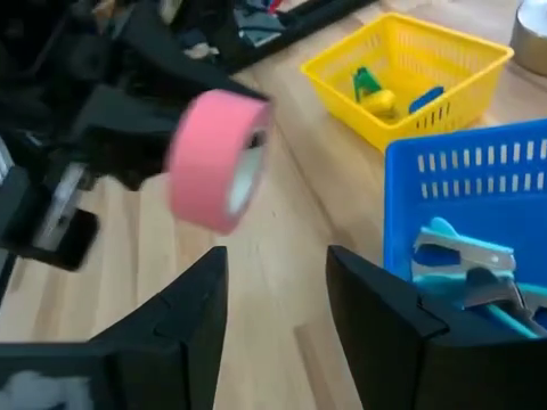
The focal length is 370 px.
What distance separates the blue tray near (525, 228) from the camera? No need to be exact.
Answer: 25 cm
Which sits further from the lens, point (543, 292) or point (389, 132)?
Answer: Point (389, 132)
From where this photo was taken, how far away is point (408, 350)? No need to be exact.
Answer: 6 cm
